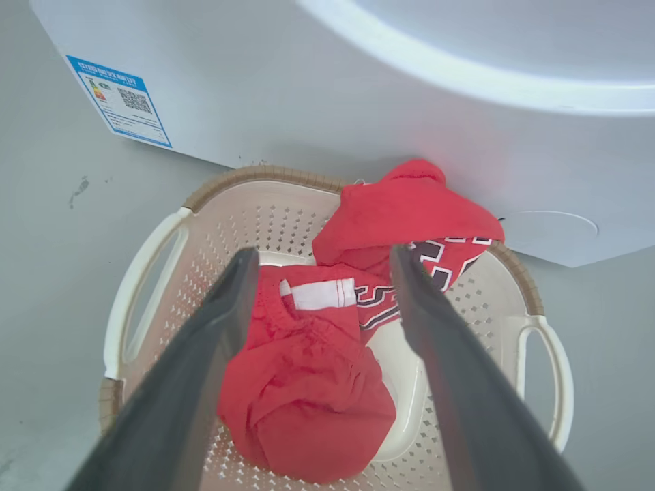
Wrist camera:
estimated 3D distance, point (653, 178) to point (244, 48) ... 331 mm
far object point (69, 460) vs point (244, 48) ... point (69, 460)
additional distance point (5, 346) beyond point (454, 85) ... 116 mm
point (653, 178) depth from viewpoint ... 252 mm
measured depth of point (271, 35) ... 218 mm
